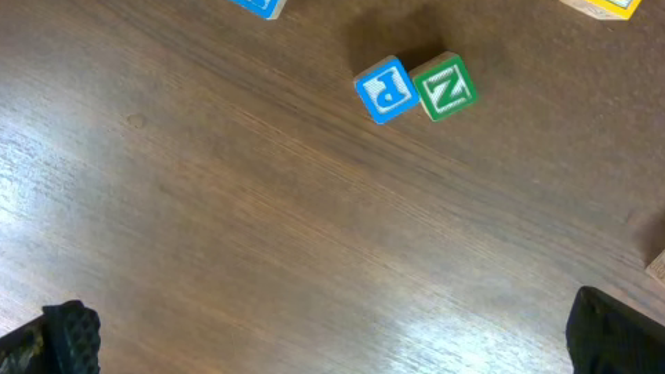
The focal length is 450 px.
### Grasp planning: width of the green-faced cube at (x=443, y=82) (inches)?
About 1.2 in, judging by the image.

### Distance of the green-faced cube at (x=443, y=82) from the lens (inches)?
Somewhere near 10.4 in.

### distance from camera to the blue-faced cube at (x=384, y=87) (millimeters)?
Close to 268 mm.

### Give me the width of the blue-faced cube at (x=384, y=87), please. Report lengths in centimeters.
Around 3.0 cm across.

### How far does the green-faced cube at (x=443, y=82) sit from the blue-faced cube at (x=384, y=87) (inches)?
Straight line: 1.4 in.

